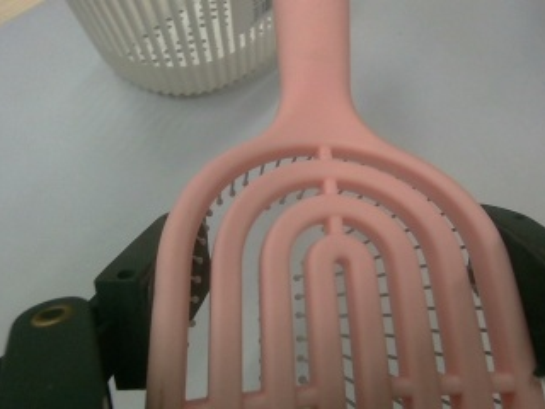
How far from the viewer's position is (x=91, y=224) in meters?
0.221

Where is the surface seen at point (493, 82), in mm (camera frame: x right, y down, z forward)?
(168, -93, 266)

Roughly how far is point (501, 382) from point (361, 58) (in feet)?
0.837

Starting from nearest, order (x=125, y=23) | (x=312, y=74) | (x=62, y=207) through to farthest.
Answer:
(x=312, y=74) → (x=125, y=23) → (x=62, y=207)

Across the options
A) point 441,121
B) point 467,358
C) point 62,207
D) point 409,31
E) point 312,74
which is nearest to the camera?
point 467,358

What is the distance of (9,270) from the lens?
211mm

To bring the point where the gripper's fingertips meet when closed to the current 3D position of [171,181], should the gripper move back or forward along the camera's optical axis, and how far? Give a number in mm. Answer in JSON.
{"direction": "forward", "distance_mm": 120}

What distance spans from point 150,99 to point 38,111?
72mm

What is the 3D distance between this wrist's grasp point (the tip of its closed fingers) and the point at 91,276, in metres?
0.155

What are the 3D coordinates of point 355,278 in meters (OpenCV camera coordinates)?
(0.015, 0.014, 0.067)

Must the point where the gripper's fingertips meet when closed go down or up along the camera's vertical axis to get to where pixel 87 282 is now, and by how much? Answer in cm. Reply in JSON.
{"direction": "down", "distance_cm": 3.4}

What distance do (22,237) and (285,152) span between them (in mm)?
200

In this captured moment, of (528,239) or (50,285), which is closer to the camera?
(528,239)

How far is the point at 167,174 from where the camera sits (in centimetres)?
23.4

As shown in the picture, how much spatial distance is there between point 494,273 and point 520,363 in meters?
0.017

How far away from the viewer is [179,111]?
254mm

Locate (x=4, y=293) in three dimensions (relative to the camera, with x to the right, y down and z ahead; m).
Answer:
(-0.140, 0.047, 0.205)

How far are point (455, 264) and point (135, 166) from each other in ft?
0.686

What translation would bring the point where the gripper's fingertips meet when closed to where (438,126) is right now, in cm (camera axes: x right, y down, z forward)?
(9.7, -6.2, 13.7)

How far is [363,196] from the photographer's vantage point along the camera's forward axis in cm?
8.0

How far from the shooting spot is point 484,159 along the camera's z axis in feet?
0.782

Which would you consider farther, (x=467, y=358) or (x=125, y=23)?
(x=125, y=23)

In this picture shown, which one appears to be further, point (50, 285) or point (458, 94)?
point (458, 94)

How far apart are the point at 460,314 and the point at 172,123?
0.221 metres

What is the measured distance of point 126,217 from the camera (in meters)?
0.223

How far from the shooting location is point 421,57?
276 millimetres

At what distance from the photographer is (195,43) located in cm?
21.5
